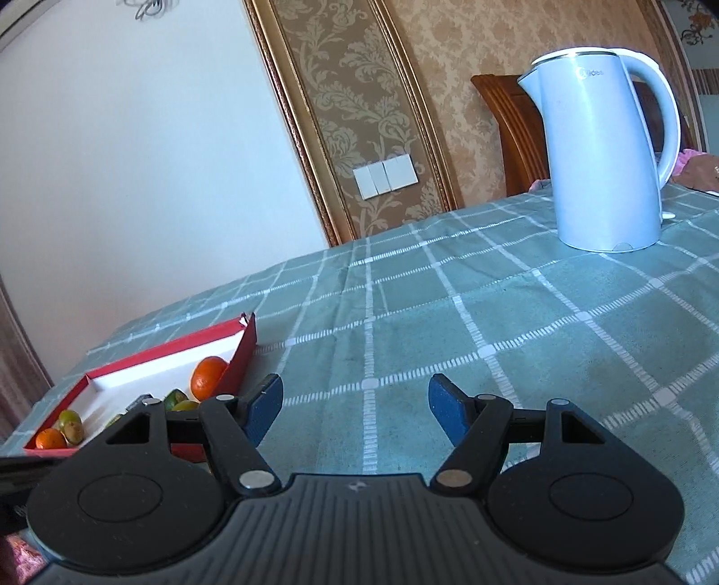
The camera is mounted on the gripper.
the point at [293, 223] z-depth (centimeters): 97.0
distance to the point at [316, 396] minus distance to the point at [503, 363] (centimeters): 4.0
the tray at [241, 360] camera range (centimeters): 31.3
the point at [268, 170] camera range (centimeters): 90.9
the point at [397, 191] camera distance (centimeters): 92.8
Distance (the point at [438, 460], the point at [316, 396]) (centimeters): 12.0
